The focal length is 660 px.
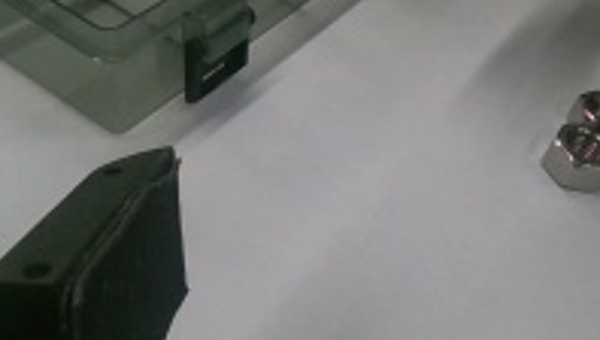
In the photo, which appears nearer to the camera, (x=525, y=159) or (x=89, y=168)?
(x=89, y=168)

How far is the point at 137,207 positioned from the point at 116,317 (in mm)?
14

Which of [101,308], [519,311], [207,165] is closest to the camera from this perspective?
[101,308]

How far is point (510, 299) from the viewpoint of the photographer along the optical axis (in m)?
0.18

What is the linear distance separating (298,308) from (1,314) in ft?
0.36

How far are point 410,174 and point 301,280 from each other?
0.06m

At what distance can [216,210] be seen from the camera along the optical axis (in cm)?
19.2

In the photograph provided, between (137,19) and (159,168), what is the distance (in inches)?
3.59

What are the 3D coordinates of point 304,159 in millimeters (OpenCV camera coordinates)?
(2, -3, 210)

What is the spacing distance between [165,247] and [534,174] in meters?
0.15

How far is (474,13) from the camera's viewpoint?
27.7 cm

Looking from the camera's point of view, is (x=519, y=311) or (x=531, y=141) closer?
(x=519, y=311)

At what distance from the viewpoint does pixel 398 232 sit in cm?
19.5

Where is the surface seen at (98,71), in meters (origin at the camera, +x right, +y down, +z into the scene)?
(-0.056, -0.028, 0.191)

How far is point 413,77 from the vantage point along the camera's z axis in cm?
24.3

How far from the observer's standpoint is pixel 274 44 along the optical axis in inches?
9.65

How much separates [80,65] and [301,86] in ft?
0.24

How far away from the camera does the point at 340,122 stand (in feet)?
0.73

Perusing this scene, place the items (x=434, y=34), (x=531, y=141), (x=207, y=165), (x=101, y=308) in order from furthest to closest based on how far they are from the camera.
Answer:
(x=434, y=34) → (x=531, y=141) → (x=207, y=165) → (x=101, y=308)

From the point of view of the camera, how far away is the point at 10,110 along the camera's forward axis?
20.8cm

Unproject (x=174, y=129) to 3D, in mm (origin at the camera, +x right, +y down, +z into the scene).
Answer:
(-39, -13, 212)

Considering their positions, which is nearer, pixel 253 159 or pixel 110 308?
pixel 110 308

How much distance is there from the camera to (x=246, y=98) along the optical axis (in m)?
0.23
